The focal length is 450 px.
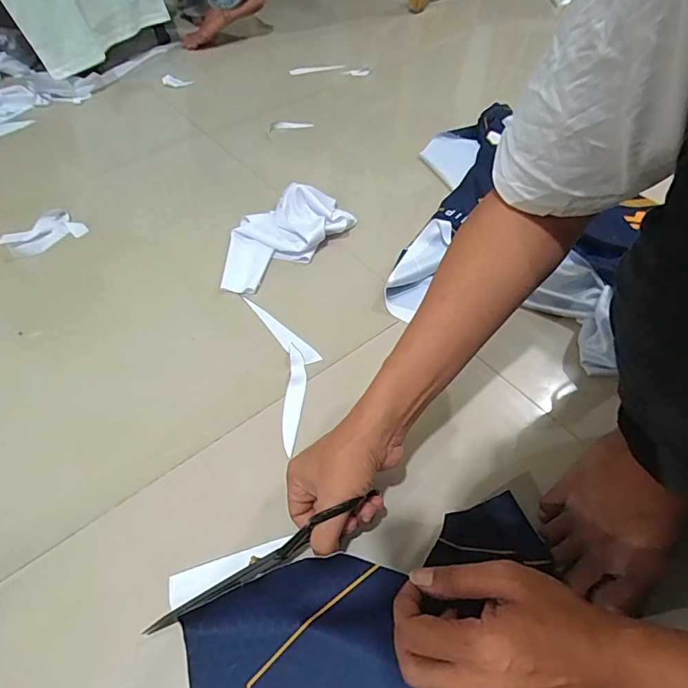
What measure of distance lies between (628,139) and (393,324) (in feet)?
1.140

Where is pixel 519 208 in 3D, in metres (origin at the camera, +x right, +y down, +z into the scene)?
(0.147, -0.114, 0.386)

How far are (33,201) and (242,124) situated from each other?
427 mm

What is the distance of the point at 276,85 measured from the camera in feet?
3.484

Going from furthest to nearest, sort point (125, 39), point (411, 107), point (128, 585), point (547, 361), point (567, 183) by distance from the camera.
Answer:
point (411, 107) → point (125, 39) → point (547, 361) → point (128, 585) → point (567, 183)

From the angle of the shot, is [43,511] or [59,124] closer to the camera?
[43,511]

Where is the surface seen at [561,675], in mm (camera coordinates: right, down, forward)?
(138, 212, 300)

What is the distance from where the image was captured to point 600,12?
0.259m

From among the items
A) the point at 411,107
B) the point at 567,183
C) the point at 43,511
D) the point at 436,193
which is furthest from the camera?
the point at 436,193

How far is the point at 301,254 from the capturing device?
2.185 feet

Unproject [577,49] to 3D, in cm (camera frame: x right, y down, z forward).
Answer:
(14.2, -18.0, 27.9)

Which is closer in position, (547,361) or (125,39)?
(547,361)

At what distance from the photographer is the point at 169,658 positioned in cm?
37.8

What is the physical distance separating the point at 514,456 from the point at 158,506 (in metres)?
0.375

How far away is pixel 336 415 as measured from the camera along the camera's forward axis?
53.0cm

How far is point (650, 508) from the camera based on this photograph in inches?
16.30

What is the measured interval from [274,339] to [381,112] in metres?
0.988

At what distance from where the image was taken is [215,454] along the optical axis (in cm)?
49.0

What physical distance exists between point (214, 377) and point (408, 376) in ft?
0.901

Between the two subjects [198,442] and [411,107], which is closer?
[198,442]

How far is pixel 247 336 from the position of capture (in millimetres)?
597

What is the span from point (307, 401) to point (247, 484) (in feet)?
0.375

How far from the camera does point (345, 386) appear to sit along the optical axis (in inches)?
21.53
